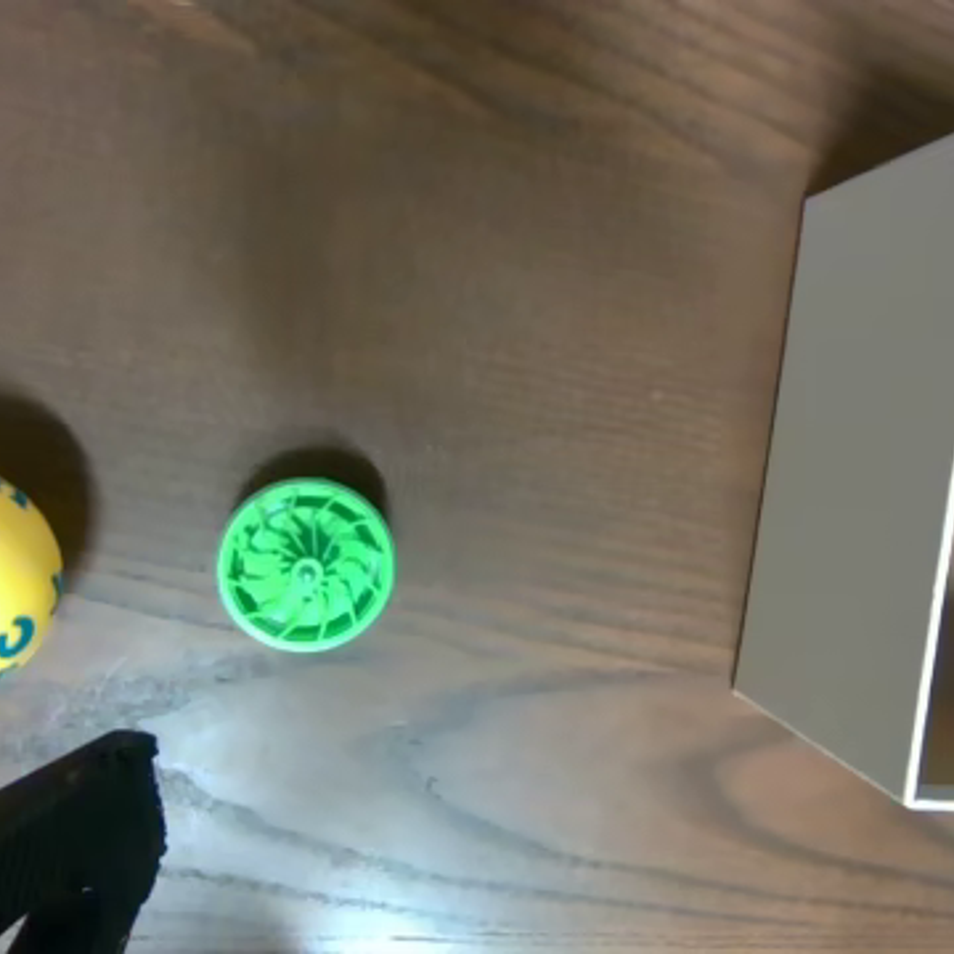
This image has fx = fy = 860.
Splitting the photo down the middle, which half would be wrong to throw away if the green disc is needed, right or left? left
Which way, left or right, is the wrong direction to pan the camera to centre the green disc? right
